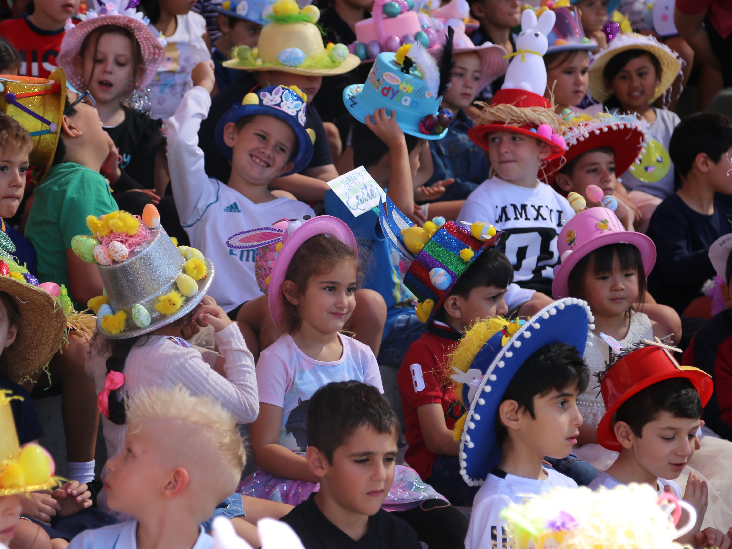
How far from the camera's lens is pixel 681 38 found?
15266 millimetres

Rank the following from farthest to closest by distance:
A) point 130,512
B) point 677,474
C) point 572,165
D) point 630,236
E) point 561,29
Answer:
point 561,29
point 572,165
point 630,236
point 677,474
point 130,512

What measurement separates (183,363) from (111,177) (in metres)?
3.41

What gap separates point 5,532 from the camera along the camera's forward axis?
4.74m

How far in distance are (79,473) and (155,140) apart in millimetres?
3549

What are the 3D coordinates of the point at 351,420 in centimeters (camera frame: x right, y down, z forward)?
(-4, 43, 594)

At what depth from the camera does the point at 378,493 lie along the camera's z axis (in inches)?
229

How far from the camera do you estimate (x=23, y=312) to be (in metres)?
6.70

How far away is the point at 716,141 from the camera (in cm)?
1118

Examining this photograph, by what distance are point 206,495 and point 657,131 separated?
8.52m

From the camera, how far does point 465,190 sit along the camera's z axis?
37.4ft

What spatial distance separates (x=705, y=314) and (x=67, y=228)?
3723 mm

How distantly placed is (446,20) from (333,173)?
2.05 meters

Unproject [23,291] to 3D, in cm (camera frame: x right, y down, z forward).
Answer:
(-111, 5, 656)

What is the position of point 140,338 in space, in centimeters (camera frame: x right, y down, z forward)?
(-74, 21, 669)

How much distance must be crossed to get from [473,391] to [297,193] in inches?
139

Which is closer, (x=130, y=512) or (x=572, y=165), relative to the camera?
(x=130, y=512)

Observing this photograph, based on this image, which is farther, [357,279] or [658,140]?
[658,140]

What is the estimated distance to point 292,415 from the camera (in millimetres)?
7227

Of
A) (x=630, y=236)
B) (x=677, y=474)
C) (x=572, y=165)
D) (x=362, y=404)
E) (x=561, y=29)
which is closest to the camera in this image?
(x=362, y=404)

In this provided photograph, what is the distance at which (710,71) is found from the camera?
50.1 feet

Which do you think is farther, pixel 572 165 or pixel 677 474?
pixel 572 165

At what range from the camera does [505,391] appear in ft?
21.1
